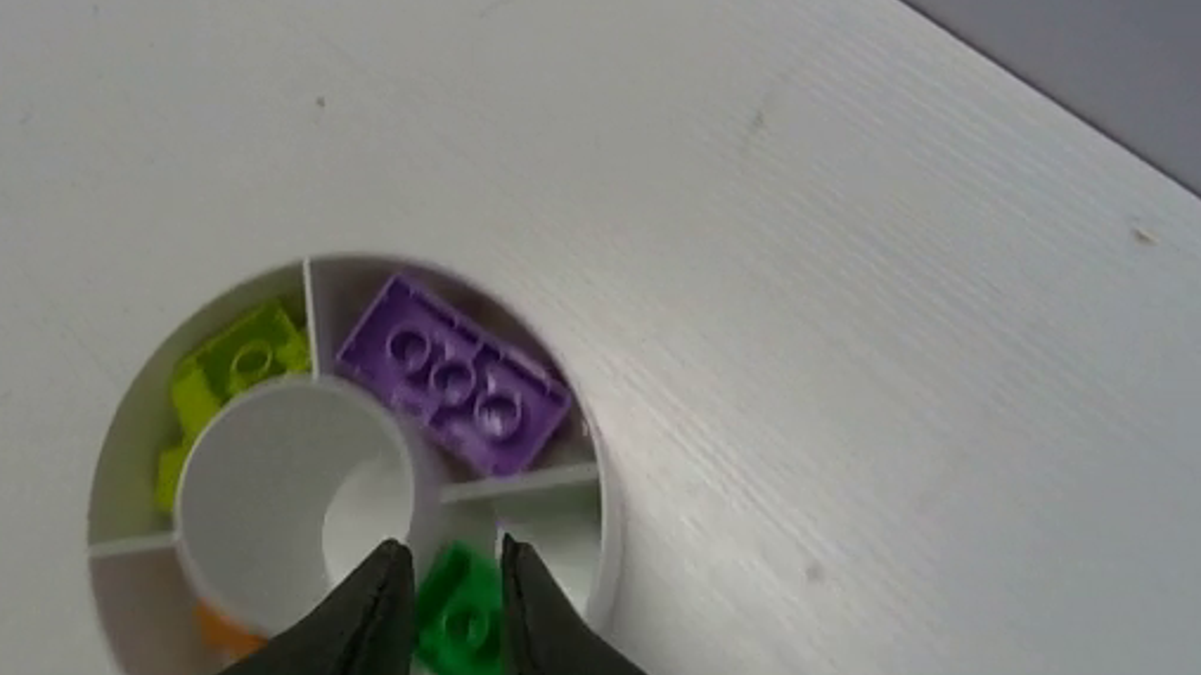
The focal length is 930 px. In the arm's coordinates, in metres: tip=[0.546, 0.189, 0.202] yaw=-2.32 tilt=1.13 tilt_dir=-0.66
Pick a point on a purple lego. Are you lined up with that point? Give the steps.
Purple lego: at (477, 396)
Spot straight below the gripper: (573, 625)
Offset right in the image: about -0.017 m
Offset up in the image: about 0.058 m
Image right, in the arm's axes = (cos(yaw), sin(yaw)) = (cos(-2.32), sin(-2.32)) = (-0.681, -0.732)
Image up, in the arm's axes = (-sin(yaw), cos(yaw)) = (0.732, -0.681)
Move = offset right * image right + offset up * image up = -0.017 * (-0.681, -0.732) + 0.058 * (0.732, -0.681) = (0.054, -0.027) m
Target = tip + move = (0.546, 0.189) + (0.054, -0.027) = (0.600, 0.162) m
Distance to move = sqrt(0.054^2 + (-0.027)^2) = 0.060 m
Lined up (within 0.02 m)? 0.060 >= 0.02, so no
